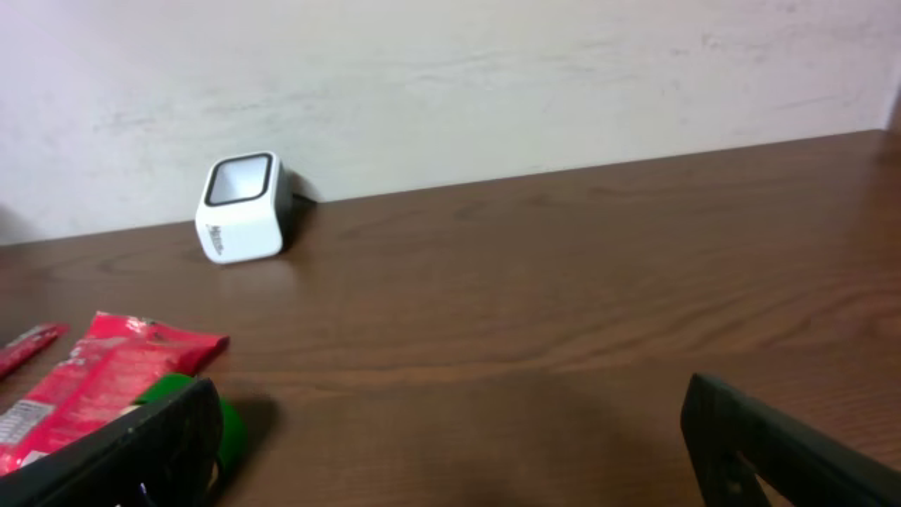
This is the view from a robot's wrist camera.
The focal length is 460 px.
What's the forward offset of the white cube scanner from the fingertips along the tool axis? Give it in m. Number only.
0.38
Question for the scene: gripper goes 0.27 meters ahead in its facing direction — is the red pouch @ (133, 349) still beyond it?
No.
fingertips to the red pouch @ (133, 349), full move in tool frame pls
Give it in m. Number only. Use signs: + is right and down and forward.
[-0.24, 0.14, 0.21]
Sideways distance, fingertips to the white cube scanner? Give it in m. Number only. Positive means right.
-0.22
